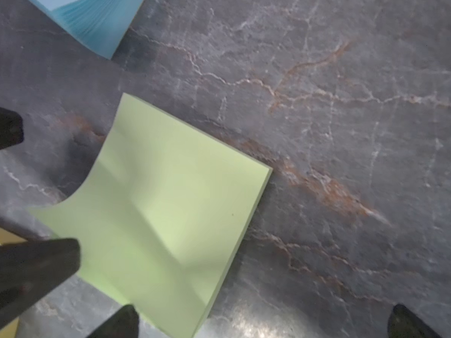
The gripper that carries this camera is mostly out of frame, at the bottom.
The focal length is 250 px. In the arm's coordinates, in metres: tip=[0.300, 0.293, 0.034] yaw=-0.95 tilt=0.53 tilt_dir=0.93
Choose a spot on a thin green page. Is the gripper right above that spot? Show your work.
Thin green page: pixel (158, 212)
Where the gripper would land: (269, 297)
Error right in the image ≈ -0.049 m
Error up in the image ≈ 0.036 m
Image right, in the arm's axes = (cos(yaw), sin(yaw)) = (cos(-0.95), sin(-0.95)) = (0.582, -0.813)
Image up, in the arm's axes = (-sin(yaw), cos(yaw)) = (0.813, 0.582)
Move = error right × image right + error up × image up = -0.049 × (0.582, -0.813) + 0.036 × (0.813, 0.582) = (0.001, 0.061) m
Goal = tip + move = (0.300, 0.293) + (0.001, 0.061) = (0.301, 0.354) m
Distance to move = √(0.001² + 0.061²) = 0.061 m
Lined up (within 0.02 m)? 0.061 ≥ 0.02, so no
